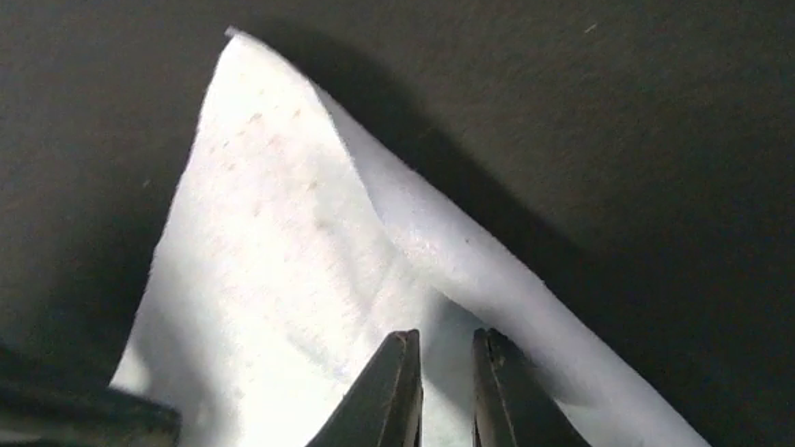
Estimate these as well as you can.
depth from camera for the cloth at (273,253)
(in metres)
0.114 m
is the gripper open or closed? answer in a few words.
slightly open
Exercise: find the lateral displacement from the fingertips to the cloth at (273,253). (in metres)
left: 0.037 m
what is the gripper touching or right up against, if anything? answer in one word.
cloth
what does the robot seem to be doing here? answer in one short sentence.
it seems to be handling or folding a white cloth on a dark surface.
